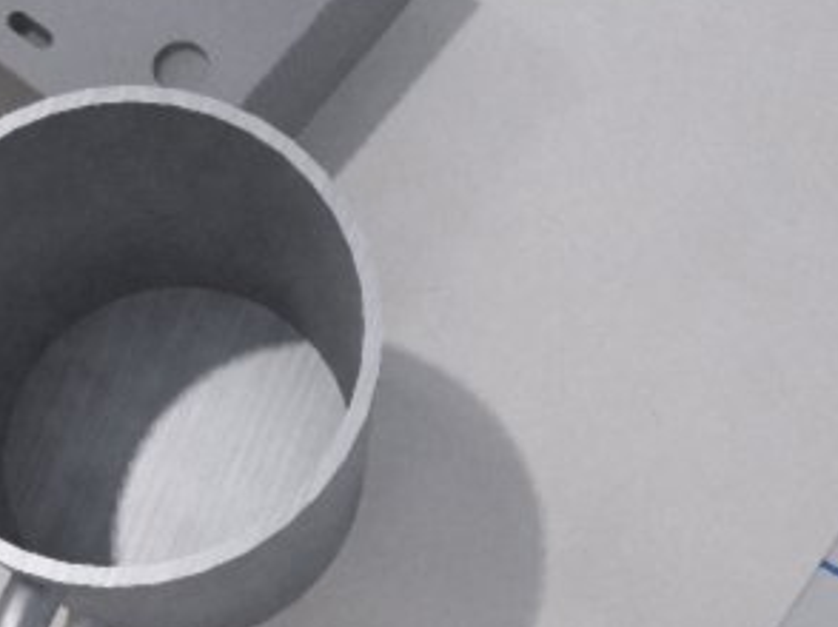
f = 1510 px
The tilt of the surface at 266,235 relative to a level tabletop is 90 deg.
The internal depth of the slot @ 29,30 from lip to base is 0.8 centimetres.
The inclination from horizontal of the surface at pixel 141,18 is 0 deg.
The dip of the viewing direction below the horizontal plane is 72 deg.
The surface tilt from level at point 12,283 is 90 deg.
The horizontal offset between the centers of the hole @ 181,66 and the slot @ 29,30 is 3.5 centimetres.
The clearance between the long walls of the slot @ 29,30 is 0.5 centimetres.
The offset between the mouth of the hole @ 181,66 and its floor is 0.4 centimetres.
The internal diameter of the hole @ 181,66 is 1.3 centimetres.
